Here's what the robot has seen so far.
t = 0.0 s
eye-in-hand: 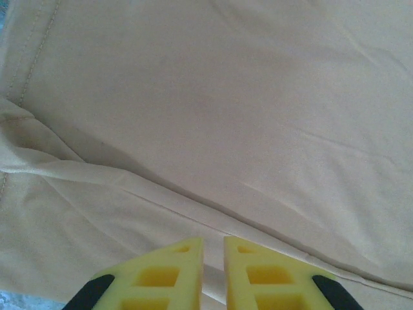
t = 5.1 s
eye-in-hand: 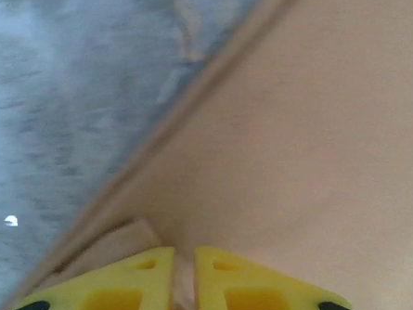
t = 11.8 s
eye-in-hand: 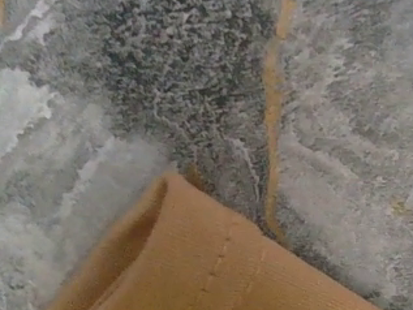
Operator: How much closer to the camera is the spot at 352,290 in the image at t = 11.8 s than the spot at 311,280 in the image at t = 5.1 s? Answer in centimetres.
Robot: 2.4
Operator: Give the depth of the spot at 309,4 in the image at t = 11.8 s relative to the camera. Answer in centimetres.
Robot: 8.0
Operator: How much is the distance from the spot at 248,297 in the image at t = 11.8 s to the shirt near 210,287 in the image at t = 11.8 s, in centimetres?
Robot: 0.7
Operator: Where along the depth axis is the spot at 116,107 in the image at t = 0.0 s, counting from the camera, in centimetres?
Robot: 14.4
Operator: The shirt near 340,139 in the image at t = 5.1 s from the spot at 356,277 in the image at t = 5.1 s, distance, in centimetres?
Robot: 4.8
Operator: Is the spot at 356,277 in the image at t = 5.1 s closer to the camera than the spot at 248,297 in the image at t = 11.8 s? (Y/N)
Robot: N
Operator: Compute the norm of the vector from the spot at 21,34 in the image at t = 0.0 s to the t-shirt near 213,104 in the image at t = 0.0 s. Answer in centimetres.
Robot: 10.8
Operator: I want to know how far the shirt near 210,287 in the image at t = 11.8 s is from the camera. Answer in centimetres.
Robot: 8.1
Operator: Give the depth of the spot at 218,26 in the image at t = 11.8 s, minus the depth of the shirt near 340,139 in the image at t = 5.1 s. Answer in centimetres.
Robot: -2.1
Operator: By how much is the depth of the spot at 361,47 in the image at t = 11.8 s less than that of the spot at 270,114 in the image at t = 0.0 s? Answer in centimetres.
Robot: 7.5
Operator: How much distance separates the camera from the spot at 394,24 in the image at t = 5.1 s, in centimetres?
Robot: 9.3
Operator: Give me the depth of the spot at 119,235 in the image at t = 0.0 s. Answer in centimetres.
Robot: 15.6
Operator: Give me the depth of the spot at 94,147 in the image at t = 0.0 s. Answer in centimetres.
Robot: 14.6
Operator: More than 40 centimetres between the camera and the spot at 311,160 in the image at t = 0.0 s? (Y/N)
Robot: N
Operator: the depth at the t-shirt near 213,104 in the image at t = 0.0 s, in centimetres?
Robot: 15.1
